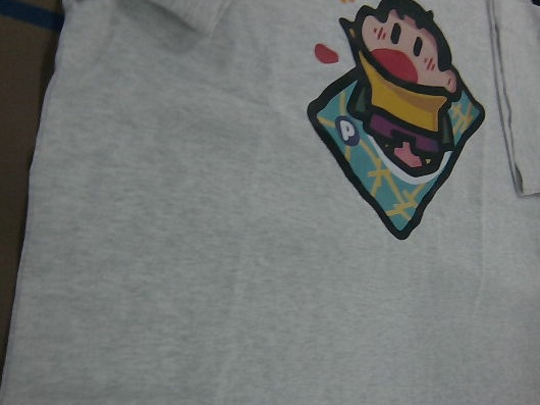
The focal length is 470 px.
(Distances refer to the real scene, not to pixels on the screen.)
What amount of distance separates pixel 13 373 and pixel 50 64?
0.141 m

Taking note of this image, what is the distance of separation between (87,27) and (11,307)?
0.445ft

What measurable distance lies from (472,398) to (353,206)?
196 millimetres

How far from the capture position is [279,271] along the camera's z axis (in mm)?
281

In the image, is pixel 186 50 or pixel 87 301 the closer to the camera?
pixel 87 301

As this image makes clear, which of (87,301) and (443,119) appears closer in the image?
(87,301)

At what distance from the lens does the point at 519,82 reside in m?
0.437

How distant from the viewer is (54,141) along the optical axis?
0.223 metres

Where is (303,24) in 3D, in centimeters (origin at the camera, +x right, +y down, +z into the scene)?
(2.1, -11.3, 30.4)

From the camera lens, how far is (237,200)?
0.885 feet

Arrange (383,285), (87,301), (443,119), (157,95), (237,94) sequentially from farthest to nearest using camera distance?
(443,119), (383,285), (237,94), (157,95), (87,301)

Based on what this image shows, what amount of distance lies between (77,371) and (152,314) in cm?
4.2

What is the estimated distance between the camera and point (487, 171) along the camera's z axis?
40.4cm

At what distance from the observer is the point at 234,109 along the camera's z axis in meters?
0.272

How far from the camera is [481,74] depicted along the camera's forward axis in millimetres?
407

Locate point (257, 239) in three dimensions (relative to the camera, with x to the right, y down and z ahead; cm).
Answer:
(-0.7, 2.1, 27.4)

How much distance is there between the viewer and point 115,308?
23.1 centimetres

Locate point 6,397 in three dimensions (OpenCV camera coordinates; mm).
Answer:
(-115, 85, 206)

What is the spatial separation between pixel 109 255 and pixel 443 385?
270mm

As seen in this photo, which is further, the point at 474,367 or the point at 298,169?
the point at 474,367

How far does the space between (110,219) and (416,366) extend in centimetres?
24.1

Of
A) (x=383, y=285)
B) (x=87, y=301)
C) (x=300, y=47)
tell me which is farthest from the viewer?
(x=383, y=285)

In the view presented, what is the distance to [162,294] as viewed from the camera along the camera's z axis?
243 millimetres
